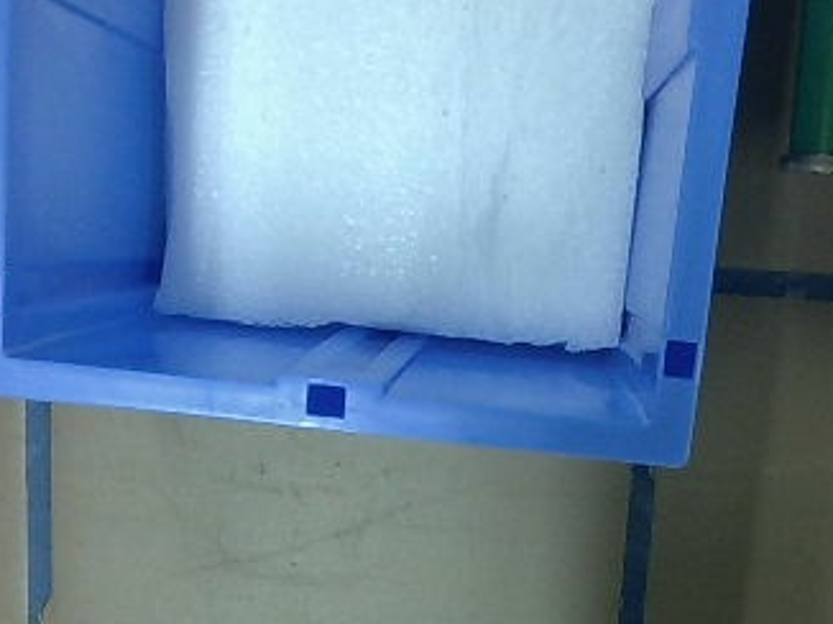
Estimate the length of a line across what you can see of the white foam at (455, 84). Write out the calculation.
Real span: about 16.2 cm
Edges: (168, 61), (642, 99)
Span in the image = sqrt((642 - 168)^2 + (99 - 61)^2) = 476 px
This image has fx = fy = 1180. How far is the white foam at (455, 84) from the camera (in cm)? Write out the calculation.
Depth = focal length * real span / span in the image = 1180 * 16.2 / 476 = 40.2 cm
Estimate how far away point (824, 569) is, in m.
0.472
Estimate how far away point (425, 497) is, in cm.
46.8
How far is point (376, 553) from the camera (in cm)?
47.2
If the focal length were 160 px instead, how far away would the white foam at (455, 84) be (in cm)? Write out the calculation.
Depth = focal length * real span / span in the image = 160 * 16.2 / 476 = 5.4 cm
